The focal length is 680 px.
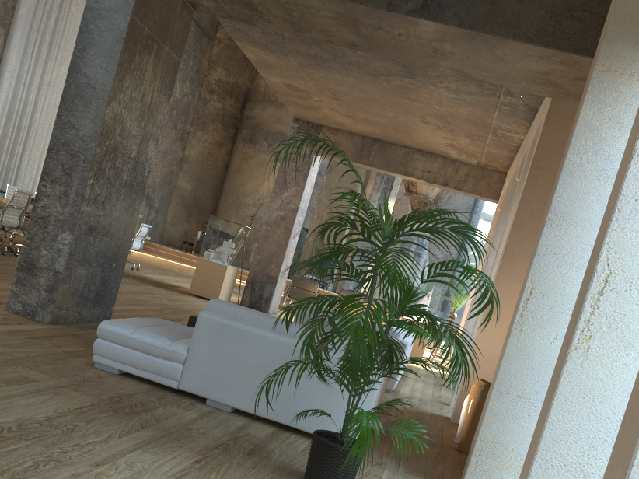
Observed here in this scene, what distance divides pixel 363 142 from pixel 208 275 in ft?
12.9

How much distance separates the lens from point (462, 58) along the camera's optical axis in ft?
20.4

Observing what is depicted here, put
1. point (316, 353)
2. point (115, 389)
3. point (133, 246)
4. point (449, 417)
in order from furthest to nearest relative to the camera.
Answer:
point (133, 246) → point (449, 417) → point (115, 389) → point (316, 353)

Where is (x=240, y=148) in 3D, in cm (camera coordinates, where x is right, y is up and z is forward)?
(-325, 367, 2885)

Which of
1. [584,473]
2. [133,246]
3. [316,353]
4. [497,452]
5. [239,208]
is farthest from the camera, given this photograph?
[239,208]

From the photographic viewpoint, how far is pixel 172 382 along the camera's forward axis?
4.75 meters

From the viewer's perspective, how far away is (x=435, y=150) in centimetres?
1286

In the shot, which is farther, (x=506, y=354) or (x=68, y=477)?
(x=506, y=354)

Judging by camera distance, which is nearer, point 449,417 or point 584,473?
point 584,473

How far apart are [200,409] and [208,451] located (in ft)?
2.92

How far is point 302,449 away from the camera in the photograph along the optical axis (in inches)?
167

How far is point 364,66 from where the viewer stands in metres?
9.29

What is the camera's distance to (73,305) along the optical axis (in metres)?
6.29

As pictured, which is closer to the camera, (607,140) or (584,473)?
(584,473)

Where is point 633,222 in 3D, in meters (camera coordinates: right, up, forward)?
(1.04, 0.05, 2.28)

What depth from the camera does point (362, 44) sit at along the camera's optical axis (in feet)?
21.8

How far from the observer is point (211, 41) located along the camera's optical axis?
1130 inches

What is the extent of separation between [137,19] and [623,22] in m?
3.95

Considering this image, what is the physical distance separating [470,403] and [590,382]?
3.47 meters

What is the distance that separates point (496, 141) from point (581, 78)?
17.1 feet

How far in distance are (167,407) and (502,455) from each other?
7.05ft

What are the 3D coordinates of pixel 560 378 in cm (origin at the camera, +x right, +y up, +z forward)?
(82, -47, 227)

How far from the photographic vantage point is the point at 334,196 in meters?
20.6
